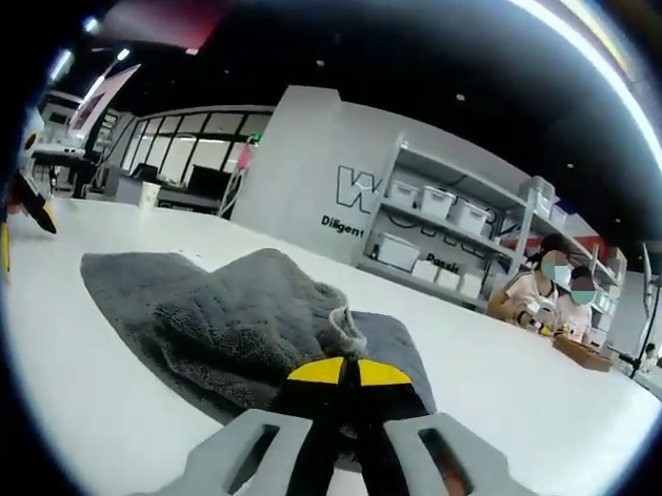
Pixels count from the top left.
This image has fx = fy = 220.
sensor-to-spot at pixel (289, 149) distance: 2.6 meters
sensor-to-spot at pixel (456, 270) distance: 2.4 meters
sensor-to-spot at pixel (364, 104) distance: 2.5 meters
sensor-to-spot at pixel (192, 174) distance: 3.4 meters
sensor-to-spot at pixel (385, 178) distance: 1.9 meters
